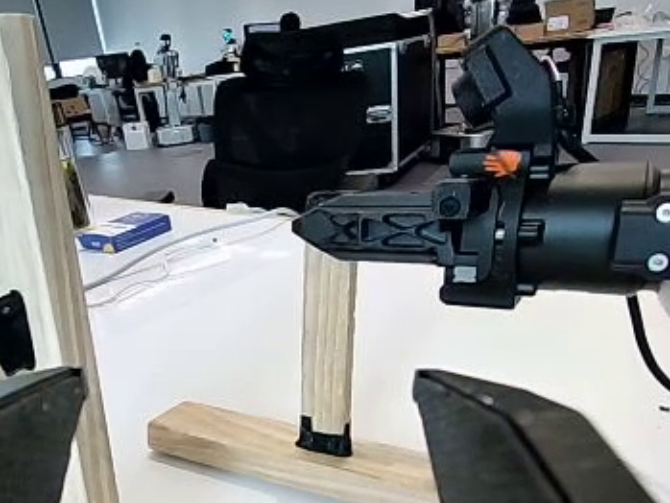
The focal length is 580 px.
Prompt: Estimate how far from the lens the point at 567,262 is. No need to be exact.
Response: 23 centimeters

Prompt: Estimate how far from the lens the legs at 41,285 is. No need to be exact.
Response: 19 centimeters

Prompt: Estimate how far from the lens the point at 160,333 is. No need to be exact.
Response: 49 centimeters

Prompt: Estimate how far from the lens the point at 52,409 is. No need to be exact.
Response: 8 centimeters

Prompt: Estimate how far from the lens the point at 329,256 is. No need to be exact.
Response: 27 centimeters

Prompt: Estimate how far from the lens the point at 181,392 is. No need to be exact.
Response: 39 centimeters

